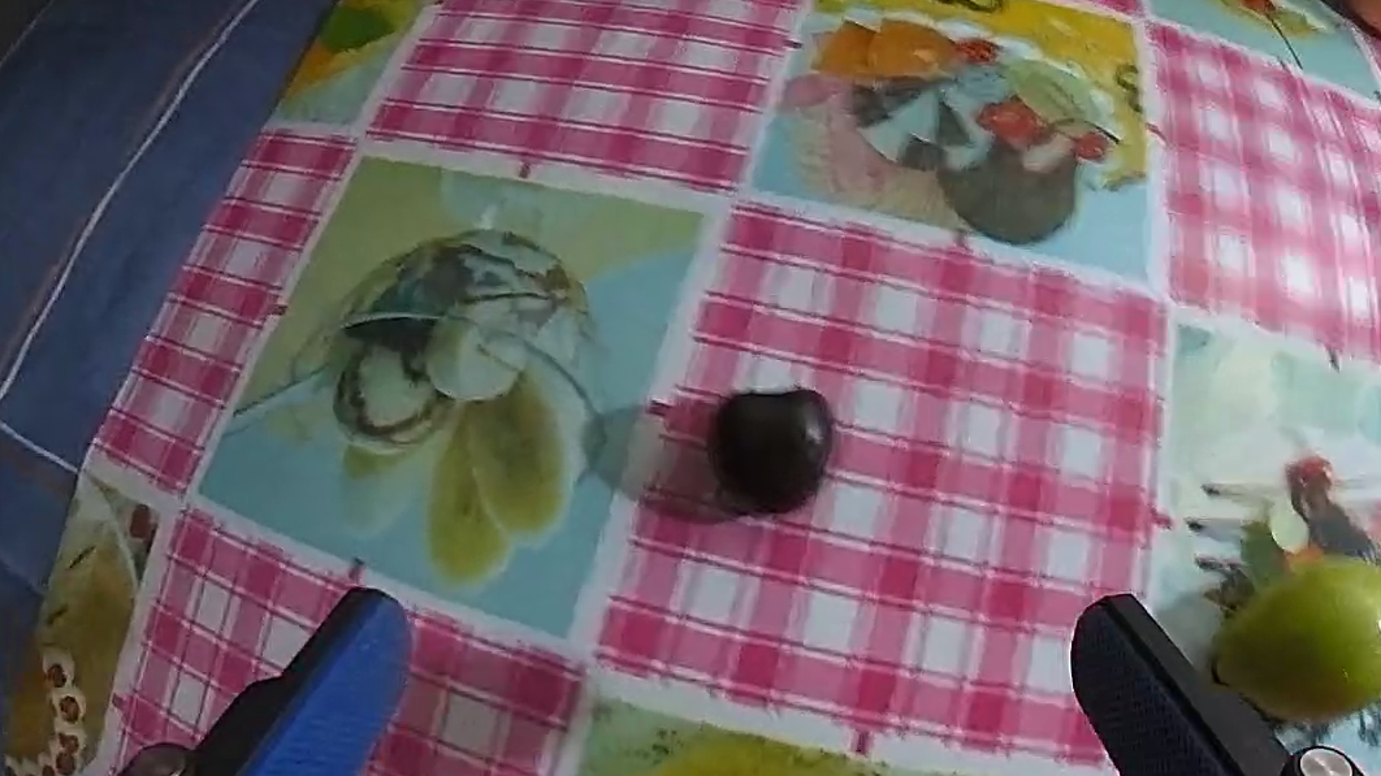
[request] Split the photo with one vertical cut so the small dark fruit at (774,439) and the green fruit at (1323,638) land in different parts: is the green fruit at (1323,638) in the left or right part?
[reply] right
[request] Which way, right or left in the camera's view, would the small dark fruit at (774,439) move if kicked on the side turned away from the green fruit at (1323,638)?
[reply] right
